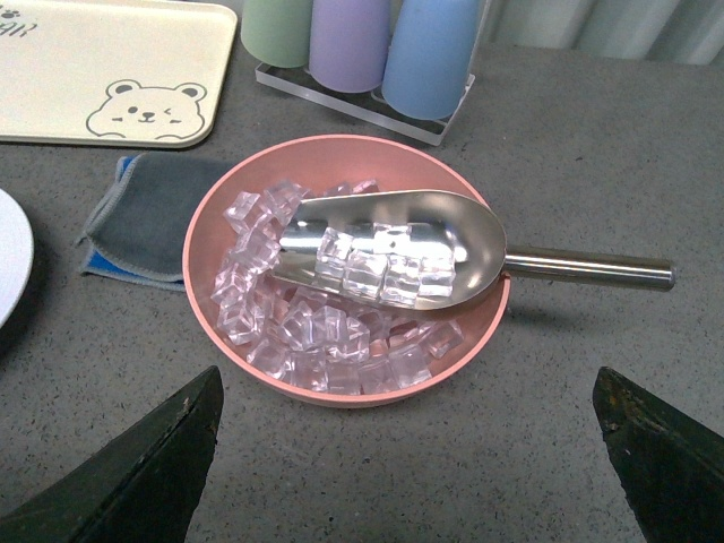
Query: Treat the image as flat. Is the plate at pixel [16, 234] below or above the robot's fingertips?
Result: above
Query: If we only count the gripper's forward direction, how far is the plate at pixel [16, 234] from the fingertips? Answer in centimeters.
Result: 22.6
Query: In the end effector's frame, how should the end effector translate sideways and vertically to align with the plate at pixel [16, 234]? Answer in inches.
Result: left 10.5, down 2.7
